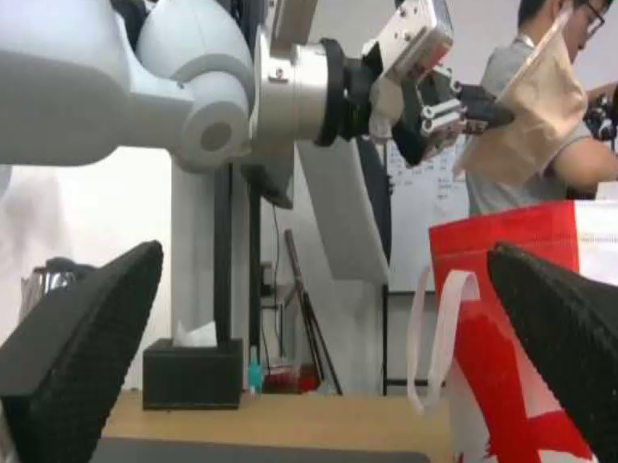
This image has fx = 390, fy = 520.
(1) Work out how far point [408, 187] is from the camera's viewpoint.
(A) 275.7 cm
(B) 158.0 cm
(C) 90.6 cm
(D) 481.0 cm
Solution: (A) 275.7 cm
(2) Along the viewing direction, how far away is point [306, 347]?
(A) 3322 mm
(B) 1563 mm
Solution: (A) 3322 mm
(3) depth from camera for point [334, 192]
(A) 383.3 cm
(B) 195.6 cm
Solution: (B) 195.6 cm
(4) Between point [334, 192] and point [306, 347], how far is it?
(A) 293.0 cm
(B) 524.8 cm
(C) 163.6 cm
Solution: (C) 163.6 cm
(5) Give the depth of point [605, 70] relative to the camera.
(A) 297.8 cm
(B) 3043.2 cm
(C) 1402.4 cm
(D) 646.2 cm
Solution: (A) 297.8 cm
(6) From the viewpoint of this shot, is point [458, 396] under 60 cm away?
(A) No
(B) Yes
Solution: (B) Yes
